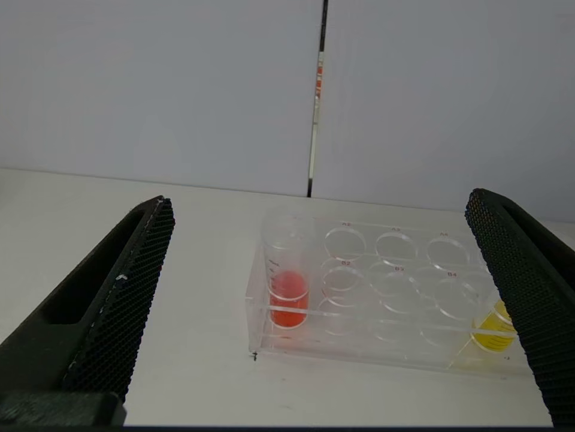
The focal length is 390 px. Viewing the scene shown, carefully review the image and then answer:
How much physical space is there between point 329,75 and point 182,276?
8.25 inches

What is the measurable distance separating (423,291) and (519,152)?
6.66 inches

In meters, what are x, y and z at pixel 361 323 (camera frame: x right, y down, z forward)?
(0.054, 0.078, 0.284)

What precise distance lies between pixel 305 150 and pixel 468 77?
0.490 ft

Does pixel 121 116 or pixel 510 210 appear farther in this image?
pixel 121 116

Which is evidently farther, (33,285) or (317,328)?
(33,285)

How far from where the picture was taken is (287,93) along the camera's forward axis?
1.086 ft

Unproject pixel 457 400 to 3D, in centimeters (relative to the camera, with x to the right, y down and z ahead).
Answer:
(12.0, 13.1, 27.2)

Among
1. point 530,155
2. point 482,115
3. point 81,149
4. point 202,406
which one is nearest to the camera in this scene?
point 202,406

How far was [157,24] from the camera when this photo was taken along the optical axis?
304 millimetres

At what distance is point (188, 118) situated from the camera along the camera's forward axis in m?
0.362

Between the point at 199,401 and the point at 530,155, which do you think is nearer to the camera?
the point at 199,401

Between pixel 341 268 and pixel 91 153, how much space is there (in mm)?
291

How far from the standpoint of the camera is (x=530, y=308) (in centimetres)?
9.0

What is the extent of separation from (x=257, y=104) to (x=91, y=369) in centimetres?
29.8

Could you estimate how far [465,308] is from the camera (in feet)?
0.892

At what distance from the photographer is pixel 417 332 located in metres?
0.281

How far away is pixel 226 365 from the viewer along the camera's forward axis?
0.942 feet

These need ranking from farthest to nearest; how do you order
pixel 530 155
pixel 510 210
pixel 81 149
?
pixel 81 149 > pixel 530 155 > pixel 510 210

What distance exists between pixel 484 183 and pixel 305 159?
0.176 m

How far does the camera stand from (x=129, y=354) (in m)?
0.091

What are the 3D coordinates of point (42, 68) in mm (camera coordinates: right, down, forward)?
(-215, -130, 343)

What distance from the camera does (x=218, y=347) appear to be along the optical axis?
29.7 cm
